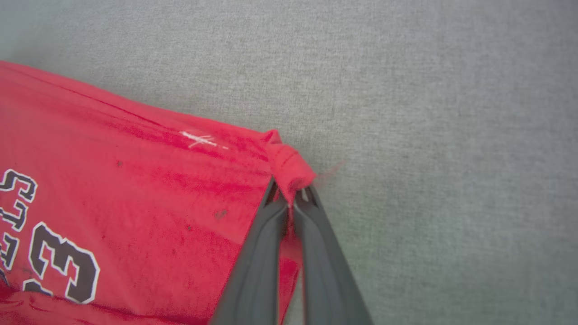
**Question:** Find the depth of the surface at (387, 150).
**Answer:** 13.5 centimeters

**Question:** dist the surface at (387, 150) to the surface at (102, 63)?
**Answer:** 26.4 centimeters

**Question:** What is the depth value of the surface at (433, 266)?
**Answer:** 11.9 centimeters

**Question:** I want the one farther from the camera, the surface at (102, 63) or the surface at (529, 93).
**Answer:** the surface at (102, 63)

